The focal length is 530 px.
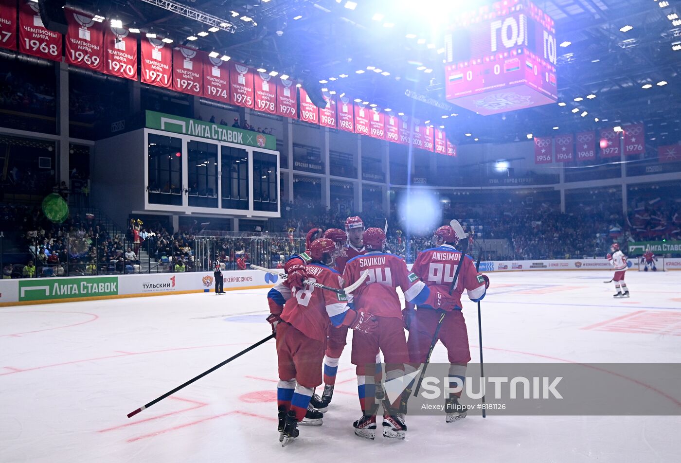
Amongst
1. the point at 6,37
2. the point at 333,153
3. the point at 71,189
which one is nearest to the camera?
the point at 6,37

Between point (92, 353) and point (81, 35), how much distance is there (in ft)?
37.8

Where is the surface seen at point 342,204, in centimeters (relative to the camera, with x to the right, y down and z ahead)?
(15, -192, 3722)

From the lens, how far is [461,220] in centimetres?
4091

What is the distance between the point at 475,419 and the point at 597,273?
27710mm

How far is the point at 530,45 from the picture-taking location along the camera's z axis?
1406 centimetres

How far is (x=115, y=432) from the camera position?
13.1 feet

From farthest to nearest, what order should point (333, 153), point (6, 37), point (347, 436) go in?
point (333, 153) → point (6, 37) → point (347, 436)

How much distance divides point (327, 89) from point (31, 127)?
1313 centimetres

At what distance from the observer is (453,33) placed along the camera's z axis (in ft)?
49.0

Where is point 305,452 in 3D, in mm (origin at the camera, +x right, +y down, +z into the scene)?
(-231, 1446, 3488)

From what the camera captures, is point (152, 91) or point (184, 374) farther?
point (152, 91)

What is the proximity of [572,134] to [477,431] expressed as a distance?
2790 centimetres

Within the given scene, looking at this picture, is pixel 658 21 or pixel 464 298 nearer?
pixel 464 298

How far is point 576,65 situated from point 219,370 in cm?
2375

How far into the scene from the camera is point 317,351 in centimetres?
382

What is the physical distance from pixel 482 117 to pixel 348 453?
34.1 m

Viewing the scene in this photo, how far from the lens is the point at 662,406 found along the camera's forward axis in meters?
4.36

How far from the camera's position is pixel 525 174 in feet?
140

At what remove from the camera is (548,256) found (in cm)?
3425

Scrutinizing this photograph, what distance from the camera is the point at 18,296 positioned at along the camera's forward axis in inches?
579

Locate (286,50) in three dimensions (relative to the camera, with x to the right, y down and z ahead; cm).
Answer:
(-215, -726, 2136)

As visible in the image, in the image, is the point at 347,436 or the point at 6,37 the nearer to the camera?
the point at 347,436
